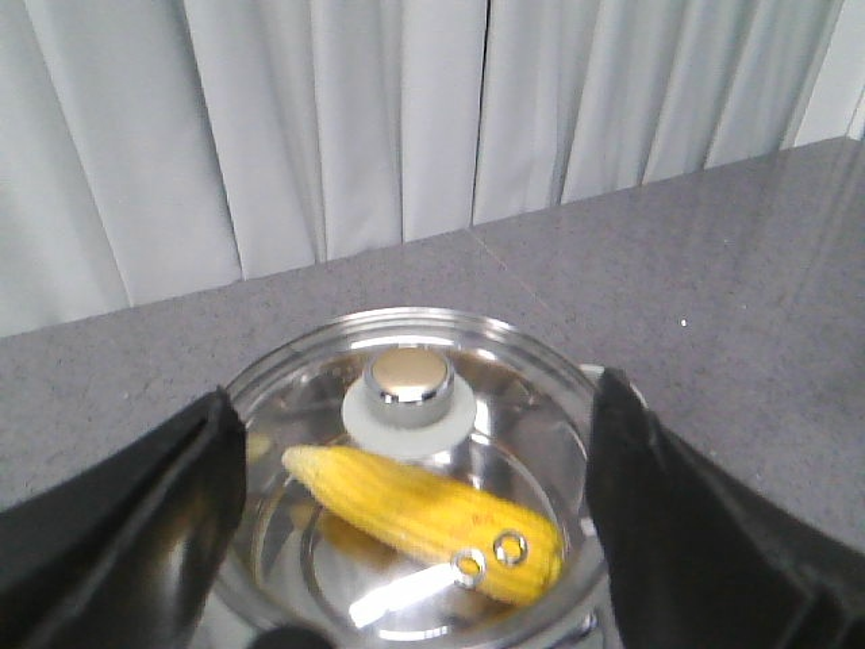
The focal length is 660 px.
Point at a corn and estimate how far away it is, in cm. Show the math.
Position in the image: (430, 517)
Endpoints: (402, 551), (440, 476)
Span in pixels = √((440 - 402)² + (551 - 476)²) = 84 px
Real span ≈ 4.6 cm
Distance from the camera = focal length × real span / span in pixels = 660 × 4.6 / 84 = 36.1 cm
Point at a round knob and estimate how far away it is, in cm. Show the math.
Position in the image: (407, 379)
Endpoints: (366, 388), (452, 388)
Span in pixels = 452 - 366 = 86 px
Real span ≈ 4.1 cm
Distance from the camera = focal length × real span / span in pixels = 660 × 4.1 / 86 = 31.5 cm
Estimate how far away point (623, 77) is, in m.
0.79
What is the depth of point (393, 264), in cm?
75.0
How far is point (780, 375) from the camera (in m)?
0.60
